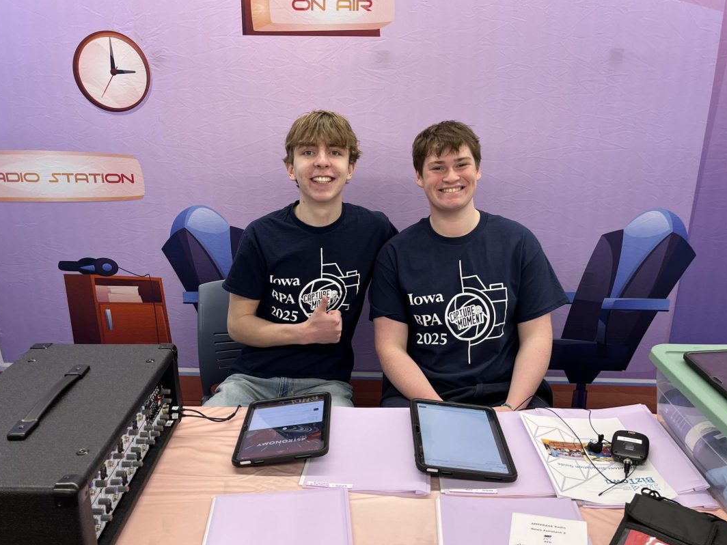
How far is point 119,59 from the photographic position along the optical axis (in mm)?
1873

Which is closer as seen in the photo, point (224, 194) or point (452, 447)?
point (452, 447)

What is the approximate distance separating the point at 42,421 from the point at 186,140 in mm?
1249

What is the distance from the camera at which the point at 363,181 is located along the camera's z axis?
197cm

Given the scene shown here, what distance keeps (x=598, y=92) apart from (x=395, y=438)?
140 centimetres

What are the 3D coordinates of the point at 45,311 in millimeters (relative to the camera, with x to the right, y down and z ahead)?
(-1287, 156, 2168)

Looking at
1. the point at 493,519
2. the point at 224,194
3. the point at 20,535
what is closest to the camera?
the point at 20,535

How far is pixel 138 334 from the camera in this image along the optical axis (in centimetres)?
219

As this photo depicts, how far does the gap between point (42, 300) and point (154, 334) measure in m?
0.47

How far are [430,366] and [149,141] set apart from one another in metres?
1.28

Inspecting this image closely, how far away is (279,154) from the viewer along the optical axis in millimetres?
1957

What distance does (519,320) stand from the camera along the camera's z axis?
5.37 ft

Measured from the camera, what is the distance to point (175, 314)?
7.09 feet

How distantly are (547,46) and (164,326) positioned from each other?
1.76m

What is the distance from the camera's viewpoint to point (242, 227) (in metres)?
2.05

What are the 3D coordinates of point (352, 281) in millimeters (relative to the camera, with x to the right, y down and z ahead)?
(-34, 30, 1734)

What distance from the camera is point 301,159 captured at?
66.0 inches

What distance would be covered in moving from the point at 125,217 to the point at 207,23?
765mm

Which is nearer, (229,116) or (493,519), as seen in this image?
(493,519)

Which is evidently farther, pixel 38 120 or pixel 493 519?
pixel 38 120

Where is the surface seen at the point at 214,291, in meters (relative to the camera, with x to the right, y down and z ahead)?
(-0.51, 0.06, 1.85)

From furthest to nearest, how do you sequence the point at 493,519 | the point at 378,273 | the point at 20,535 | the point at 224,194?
1. the point at 224,194
2. the point at 378,273
3. the point at 493,519
4. the point at 20,535

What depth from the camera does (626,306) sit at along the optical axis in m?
2.07
